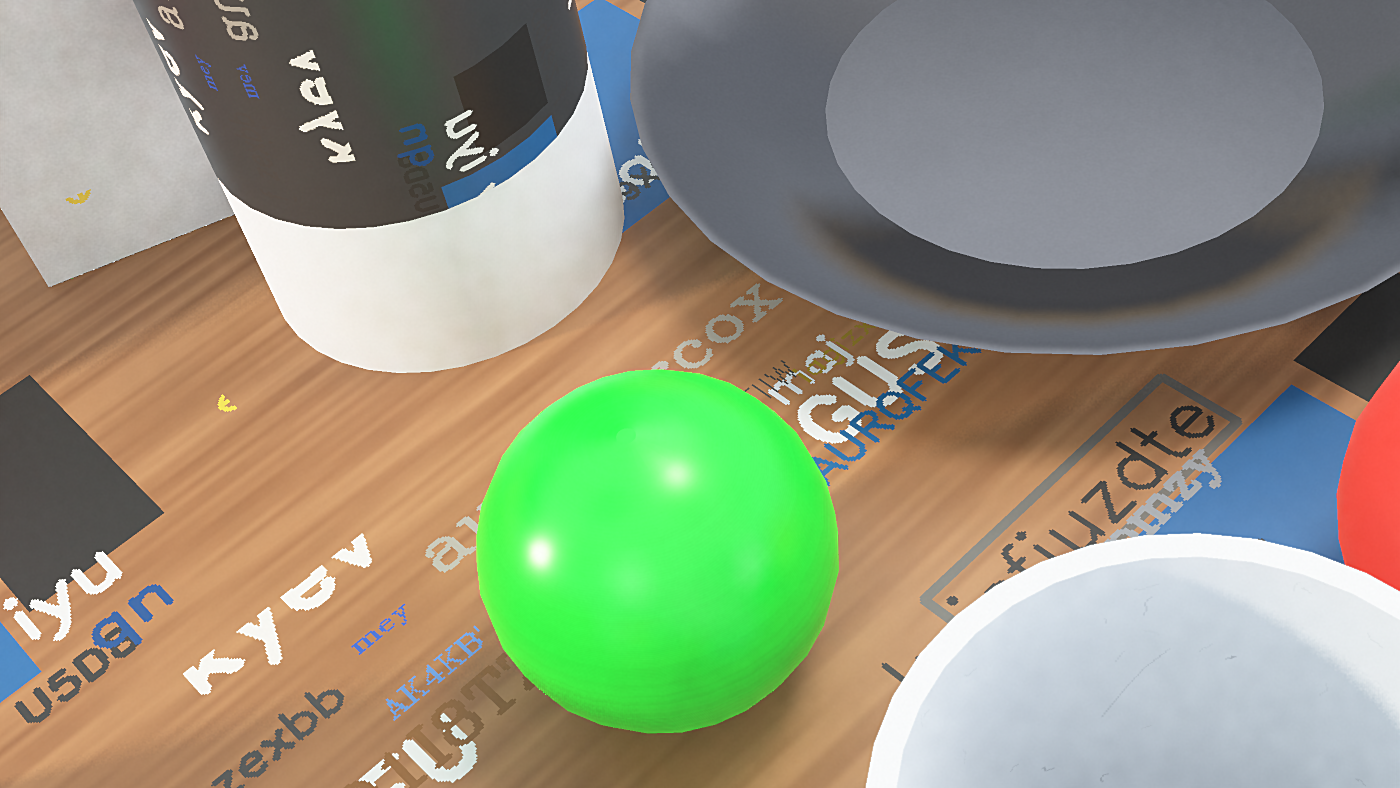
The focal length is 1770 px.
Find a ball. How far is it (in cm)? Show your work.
Position in the image: (657, 551)
Opposite edges: (652, 370), (663, 732)
Size in pixels = sqrt((663 - 652)^2 + (732 - 370)^2) = 362 px
Actual size: about 5.4 cm
Depth = focal length * actual size / size in pixels = 1770 * 5.4 / 362 = 26.4 cm
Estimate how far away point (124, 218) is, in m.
0.378
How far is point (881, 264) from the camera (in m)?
0.335
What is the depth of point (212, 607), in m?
0.320
